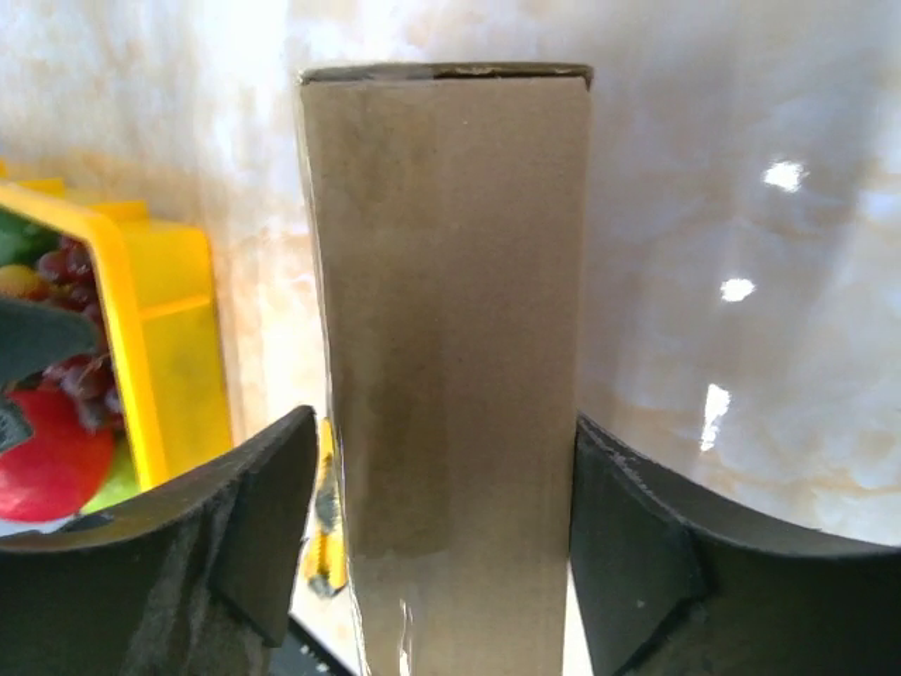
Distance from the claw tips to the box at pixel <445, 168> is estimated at seventy-three millimetres.
